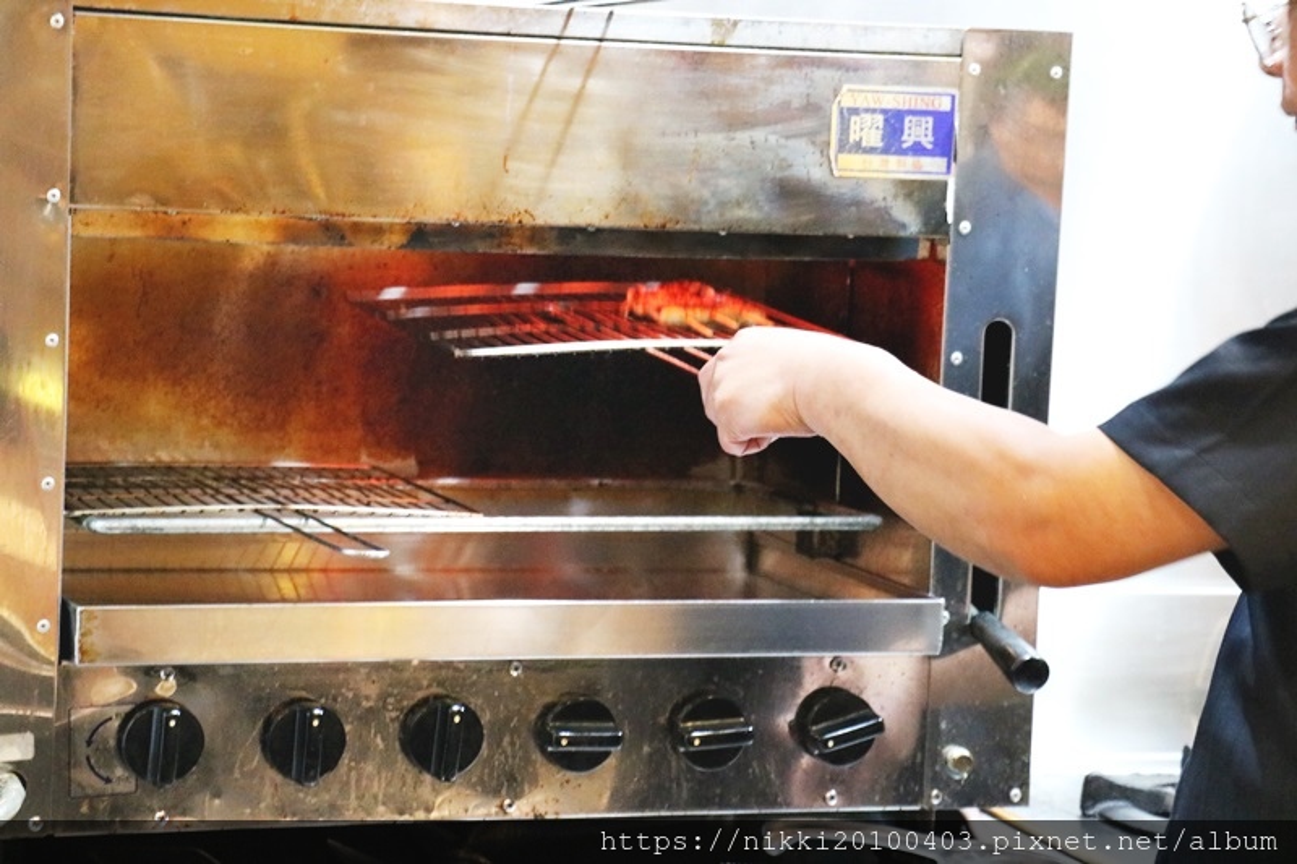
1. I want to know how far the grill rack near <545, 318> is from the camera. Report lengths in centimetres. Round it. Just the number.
204
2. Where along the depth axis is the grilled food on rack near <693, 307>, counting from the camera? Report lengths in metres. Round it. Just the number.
2.01
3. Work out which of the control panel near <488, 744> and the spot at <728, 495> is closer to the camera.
control panel near <488, 744>
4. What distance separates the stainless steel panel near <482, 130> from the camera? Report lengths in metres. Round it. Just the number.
1.77
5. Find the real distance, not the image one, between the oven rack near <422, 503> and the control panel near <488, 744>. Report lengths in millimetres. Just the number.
243
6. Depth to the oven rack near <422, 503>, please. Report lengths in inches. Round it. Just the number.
77
